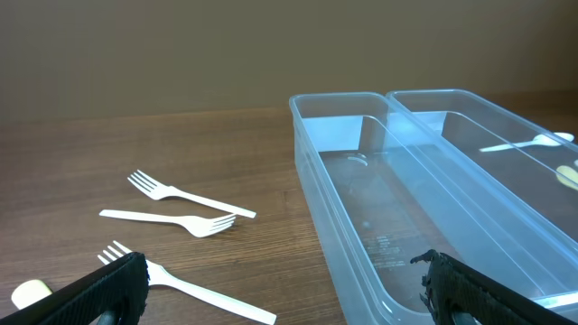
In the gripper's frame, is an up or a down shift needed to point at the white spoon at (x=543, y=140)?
down
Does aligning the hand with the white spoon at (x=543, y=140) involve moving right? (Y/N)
Y
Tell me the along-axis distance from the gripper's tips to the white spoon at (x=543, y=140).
22.6 centimetres
